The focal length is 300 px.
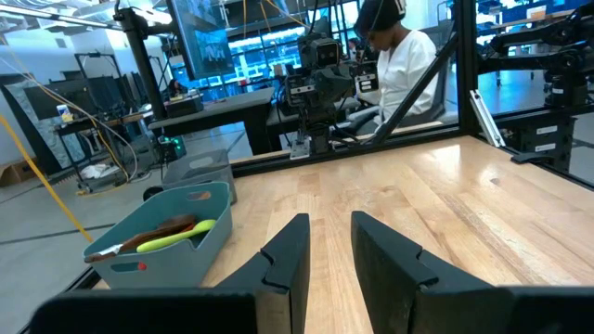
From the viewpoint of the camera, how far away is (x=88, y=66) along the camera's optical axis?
4.667 meters

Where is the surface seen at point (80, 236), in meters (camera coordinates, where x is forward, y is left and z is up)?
(2.815, 2.075, -0.626)

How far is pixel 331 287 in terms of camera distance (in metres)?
0.341

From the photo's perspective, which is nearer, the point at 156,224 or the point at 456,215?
the point at 456,215

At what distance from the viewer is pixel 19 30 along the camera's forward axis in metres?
4.307

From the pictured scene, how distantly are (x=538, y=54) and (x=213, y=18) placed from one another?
1.230m

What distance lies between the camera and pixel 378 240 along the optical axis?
3.16 inches

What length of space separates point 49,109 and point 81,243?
2.447m

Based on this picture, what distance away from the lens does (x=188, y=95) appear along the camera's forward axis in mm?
1173

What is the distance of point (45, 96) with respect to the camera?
3.984m

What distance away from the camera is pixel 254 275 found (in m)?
0.062

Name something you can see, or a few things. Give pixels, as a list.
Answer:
- person [399,64]

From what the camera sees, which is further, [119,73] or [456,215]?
[119,73]

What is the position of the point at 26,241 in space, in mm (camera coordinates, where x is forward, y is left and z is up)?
(2908, 2670, -701)

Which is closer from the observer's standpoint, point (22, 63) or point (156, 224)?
point (156, 224)

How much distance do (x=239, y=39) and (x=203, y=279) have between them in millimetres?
4616

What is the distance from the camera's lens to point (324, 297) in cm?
32.8

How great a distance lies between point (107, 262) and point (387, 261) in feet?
1.225
